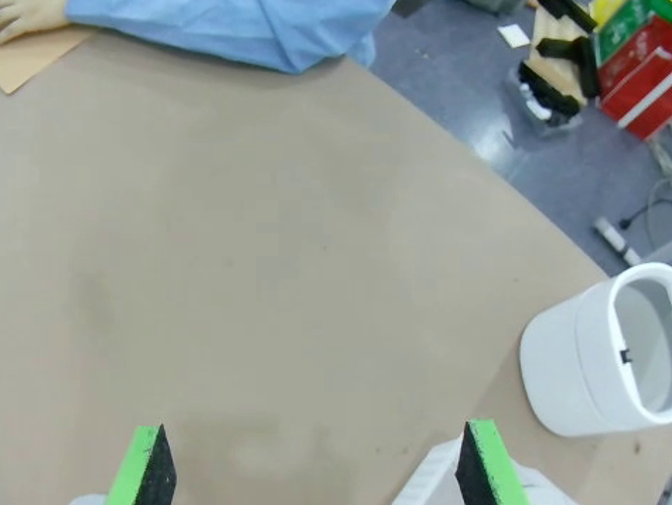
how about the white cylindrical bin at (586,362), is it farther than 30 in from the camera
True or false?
False.

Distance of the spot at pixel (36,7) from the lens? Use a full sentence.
The picture puts the spot at pixel (36,7) at a depth of 18.4 in.

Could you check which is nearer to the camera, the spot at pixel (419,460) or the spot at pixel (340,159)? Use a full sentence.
For the spot at pixel (419,460) versus the spot at pixel (340,159), closer to the camera is the spot at pixel (419,460).

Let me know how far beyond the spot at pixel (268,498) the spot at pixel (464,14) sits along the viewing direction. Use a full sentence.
Subtracting the depth of the spot at pixel (268,498) from that of the spot at pixel (464,14) gives 63.1 in.

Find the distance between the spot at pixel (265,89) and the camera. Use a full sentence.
The range from the camera to the spot at pixel (265,89) is 20.6 in.

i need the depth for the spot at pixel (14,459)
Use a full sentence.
Measured from the camera, the spot at pixel (14,459) is 13.5 in away.

